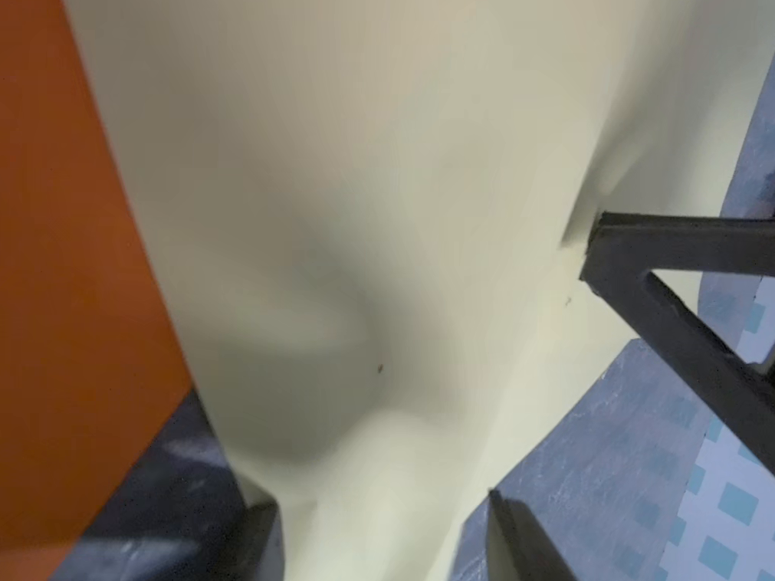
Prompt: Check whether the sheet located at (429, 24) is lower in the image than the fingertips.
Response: no

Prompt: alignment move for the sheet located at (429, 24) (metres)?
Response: 0.009 right, 0.080 up

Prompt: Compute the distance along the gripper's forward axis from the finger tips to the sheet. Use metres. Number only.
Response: 0.026

